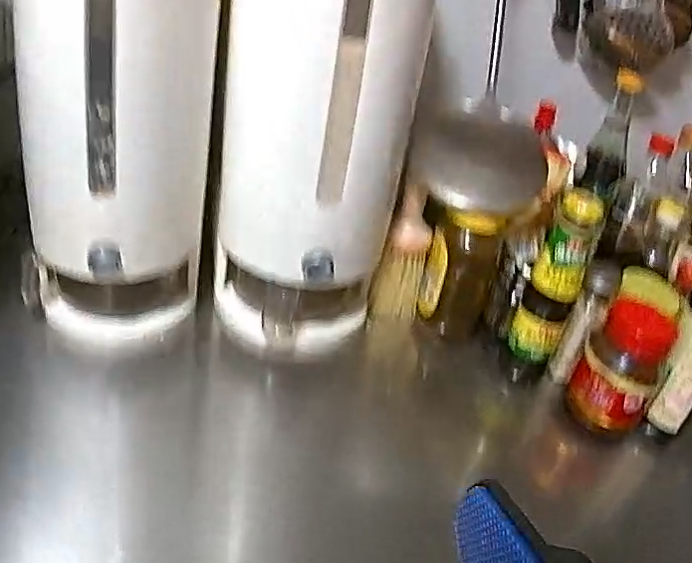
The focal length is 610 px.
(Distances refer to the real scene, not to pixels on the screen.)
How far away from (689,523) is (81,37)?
24.37 inches

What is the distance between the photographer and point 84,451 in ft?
1.32

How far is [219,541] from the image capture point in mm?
368

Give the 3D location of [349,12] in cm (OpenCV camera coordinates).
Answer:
(1.0, -18.5, 39.6)

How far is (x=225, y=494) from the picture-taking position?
15.81 inches

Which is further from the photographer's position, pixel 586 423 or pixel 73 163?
pixel 586 423

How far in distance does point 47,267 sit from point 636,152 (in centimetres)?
64.0

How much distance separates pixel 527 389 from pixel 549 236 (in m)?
0.15

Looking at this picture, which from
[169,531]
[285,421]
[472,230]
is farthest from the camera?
[472,230]

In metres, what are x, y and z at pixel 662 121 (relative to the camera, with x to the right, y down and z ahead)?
(0.423, -0.208, 0.708)

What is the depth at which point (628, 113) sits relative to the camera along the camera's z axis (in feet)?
1.98

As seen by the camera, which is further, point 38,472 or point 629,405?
point 629,405

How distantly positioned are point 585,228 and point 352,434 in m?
0.26

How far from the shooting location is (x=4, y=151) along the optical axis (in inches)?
24.42

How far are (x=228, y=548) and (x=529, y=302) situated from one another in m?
0.34

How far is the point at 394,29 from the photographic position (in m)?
0.41

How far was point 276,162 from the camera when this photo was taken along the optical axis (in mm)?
463

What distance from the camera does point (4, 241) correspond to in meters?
0.61

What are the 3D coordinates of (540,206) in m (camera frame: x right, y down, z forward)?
(0.187, -0.071, 0.563)

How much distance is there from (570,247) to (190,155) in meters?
0.33

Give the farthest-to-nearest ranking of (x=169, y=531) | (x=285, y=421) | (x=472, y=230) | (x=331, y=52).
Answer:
(x=472, y=230) > (x=285, y=421) > (x=331, y=52) > (x=169, y=531)

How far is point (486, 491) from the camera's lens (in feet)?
0.35
